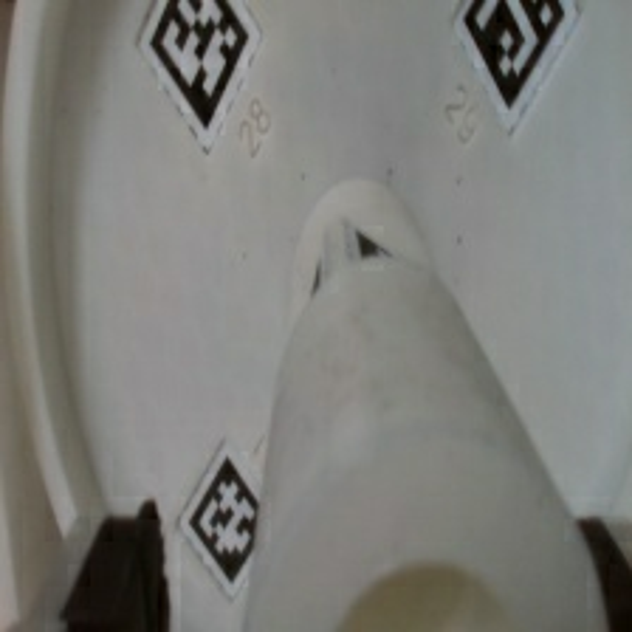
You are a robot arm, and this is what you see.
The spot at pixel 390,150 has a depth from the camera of 132 mm.
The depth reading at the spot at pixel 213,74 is 129 mm.
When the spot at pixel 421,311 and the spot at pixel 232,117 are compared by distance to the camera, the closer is the spot at pixel 421,311.
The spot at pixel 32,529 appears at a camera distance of 142 mm.
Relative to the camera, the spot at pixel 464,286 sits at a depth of 140 mm.
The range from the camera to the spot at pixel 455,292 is 140 mm.
